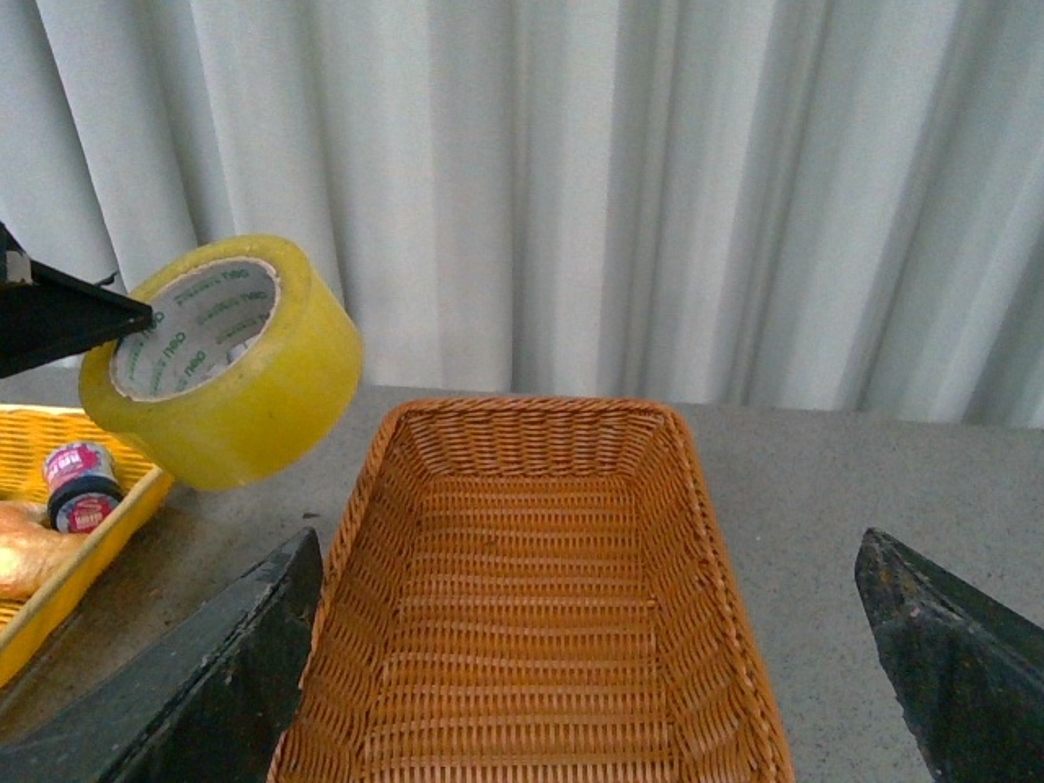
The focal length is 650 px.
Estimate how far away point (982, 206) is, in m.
0.570
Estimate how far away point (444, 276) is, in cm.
63.8
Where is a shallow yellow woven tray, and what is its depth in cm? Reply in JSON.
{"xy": [30, 431], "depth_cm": 55.9}
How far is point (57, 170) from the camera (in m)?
0.610
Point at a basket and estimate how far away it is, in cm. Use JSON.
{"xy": [530, 619], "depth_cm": 42.8}
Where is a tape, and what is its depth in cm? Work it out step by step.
Position in the image: (240, 376)
Opposite edges: (121, 439), (330, 293)
Span in the image = sqrt((330 - 121)^2 + (439 - 293)^2) = 255 px
Physical span: about 9.9 cm
Distance = focal length * physical span / span in the image = 650 * 9.9 / 255 = 25.2 cm
